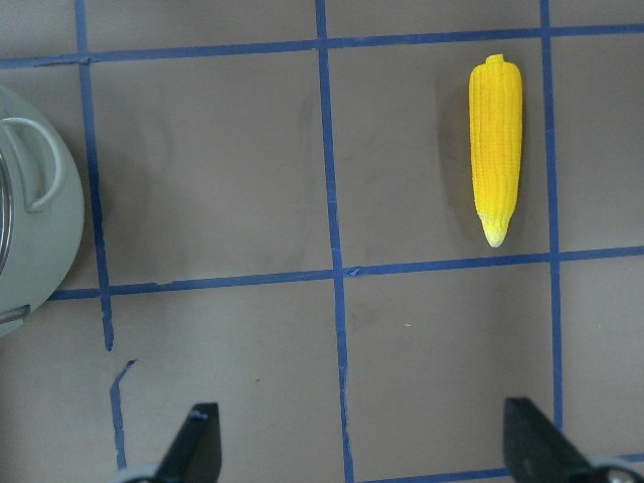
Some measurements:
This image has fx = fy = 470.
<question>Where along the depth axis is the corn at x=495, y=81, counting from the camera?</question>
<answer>The corn sits about 44.4 cm away.</answer>
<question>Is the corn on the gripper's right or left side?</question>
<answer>Right, I think.</answer>
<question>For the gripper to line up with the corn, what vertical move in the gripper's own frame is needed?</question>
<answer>It's 18.2 cm up.</answer>
